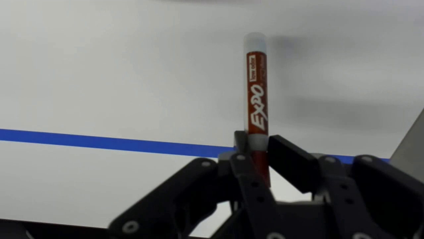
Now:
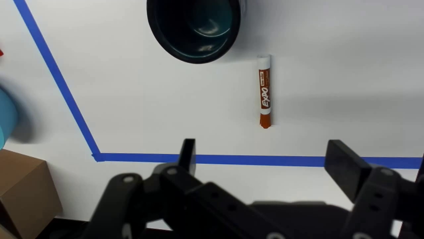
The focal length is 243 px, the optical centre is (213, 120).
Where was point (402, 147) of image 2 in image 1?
[370, 148]
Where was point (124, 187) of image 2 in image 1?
on the gripper
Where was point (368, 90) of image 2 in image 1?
[356, 75]
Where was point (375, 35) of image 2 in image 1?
out of view
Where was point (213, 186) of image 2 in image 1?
on the gripper
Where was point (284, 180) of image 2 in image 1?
hidden
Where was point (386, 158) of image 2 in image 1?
[349, 159]
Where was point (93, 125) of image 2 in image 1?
out of view
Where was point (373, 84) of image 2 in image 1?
[363, 68]
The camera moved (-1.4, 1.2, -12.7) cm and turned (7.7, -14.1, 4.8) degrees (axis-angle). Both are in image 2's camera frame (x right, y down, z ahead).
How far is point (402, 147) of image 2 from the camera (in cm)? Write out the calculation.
Match in image 1: (370, 148)
Lens distortion: small
Corrected for the turn = (370, 148) rotated by (-7.7, 14.1, -4.8) degrees = (483, 173)
Disparity in x = 483 - 402 = 81 px
Pixels from centre = 483 - 213 = 270 px
Depth = (focal length · move right - pixels from centre · move ahead) / disparity = (243 · (-1.4) - 270 · (-12.7)) / 81 = (-340.2 - (-3429)) / 81 = 3088.8 / 81 = 38.1 cm
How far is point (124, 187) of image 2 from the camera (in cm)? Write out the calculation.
Match in image 1: it moves with the camera, so can't triangulate
Depth ≈ 10.2 cm
